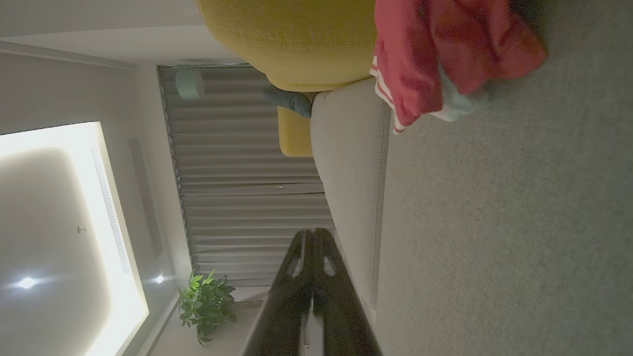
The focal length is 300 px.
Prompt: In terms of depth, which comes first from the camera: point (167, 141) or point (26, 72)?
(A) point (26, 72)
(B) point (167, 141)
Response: (A)

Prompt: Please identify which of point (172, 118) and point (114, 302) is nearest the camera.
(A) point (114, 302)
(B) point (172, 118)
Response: (A)

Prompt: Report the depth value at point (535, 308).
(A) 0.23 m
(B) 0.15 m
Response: (B)

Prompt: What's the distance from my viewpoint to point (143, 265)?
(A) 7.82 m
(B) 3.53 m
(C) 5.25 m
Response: (B)

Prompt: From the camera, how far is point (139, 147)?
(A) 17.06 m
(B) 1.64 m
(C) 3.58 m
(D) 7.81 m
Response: (C)

